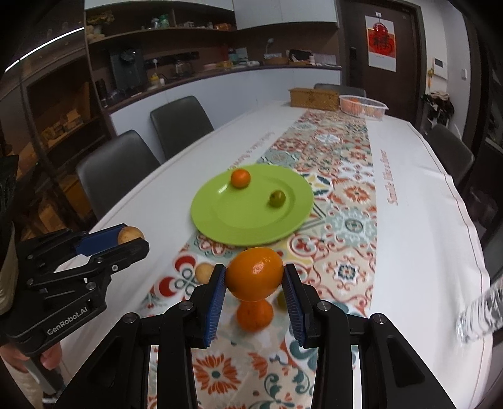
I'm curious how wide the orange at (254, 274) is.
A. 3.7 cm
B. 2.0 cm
A
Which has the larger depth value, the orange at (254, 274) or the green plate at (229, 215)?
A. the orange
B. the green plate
B
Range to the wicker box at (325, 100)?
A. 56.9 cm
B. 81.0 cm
B
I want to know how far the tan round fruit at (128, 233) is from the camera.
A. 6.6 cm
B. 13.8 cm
B
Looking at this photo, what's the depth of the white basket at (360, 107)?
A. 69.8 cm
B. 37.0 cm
A
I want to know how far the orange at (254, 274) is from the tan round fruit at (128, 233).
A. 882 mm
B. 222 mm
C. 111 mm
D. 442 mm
C
